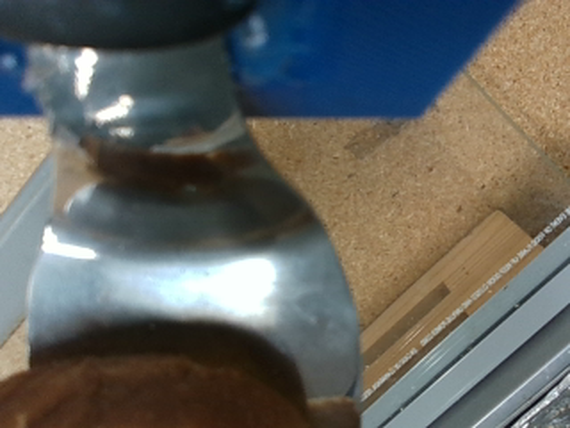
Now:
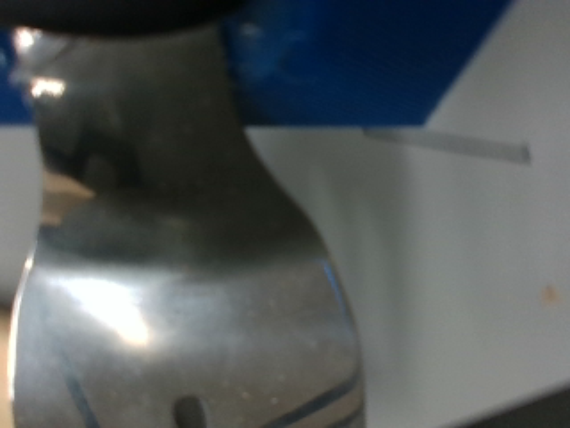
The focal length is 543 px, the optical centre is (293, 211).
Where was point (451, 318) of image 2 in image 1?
out of view
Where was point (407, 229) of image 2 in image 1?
out of view
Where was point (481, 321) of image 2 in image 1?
out of view
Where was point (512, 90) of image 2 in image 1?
out of view
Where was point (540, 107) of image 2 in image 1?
out of view
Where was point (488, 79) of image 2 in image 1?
out of view
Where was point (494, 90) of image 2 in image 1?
out of view
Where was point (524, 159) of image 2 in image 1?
out of view
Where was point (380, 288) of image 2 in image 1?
out of view
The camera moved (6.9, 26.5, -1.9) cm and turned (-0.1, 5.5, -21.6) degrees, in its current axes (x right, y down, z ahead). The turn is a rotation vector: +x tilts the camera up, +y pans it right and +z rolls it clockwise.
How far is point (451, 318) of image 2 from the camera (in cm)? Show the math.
Same point in image 1: out of view, so can't triangulate
Depth by eye ≈ 16.1 cm
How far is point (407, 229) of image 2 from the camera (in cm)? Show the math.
Same point in image 1: out of view, so can't triangulate
Depth by eye ≈ 14.6 cm
